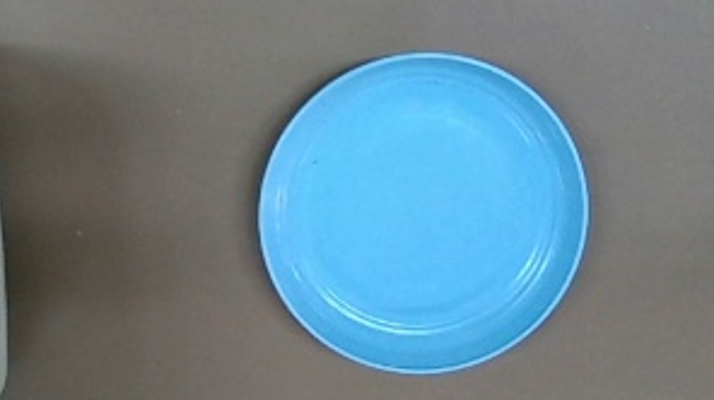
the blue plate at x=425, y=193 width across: 199 millimeters
